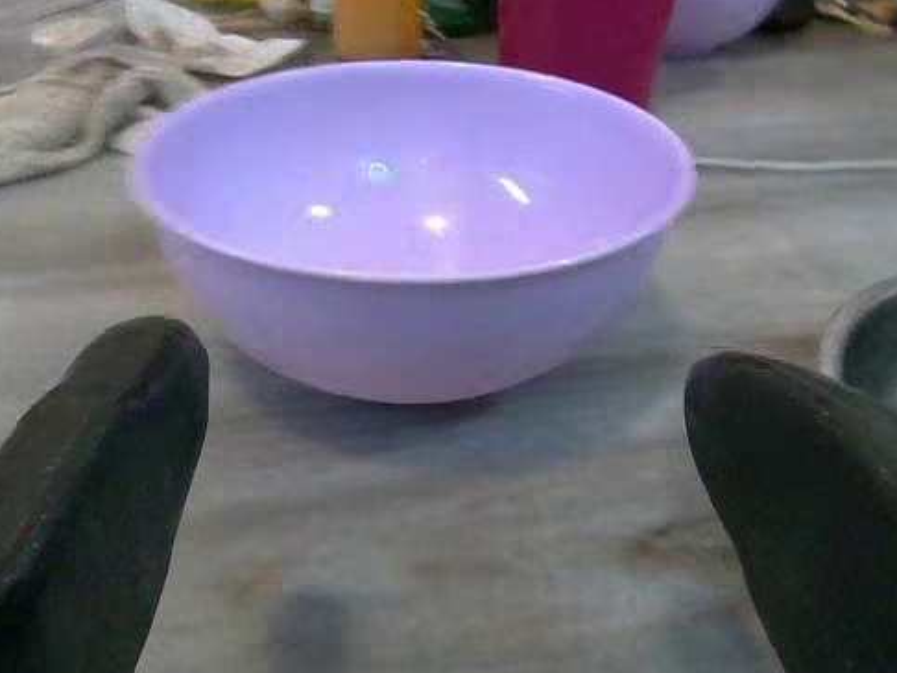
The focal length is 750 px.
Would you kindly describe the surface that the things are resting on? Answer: They are resting on a greyish surface with streaky, brownish markings.
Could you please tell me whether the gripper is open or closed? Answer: It is open.
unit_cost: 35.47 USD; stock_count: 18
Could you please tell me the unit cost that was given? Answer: The unit cost given is 35.47 USD.
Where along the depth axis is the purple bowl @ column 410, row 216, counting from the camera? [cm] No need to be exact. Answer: 24
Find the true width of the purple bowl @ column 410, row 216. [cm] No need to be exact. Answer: 11
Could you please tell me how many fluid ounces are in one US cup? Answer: There are 8 US fluid ounces in one US cup.
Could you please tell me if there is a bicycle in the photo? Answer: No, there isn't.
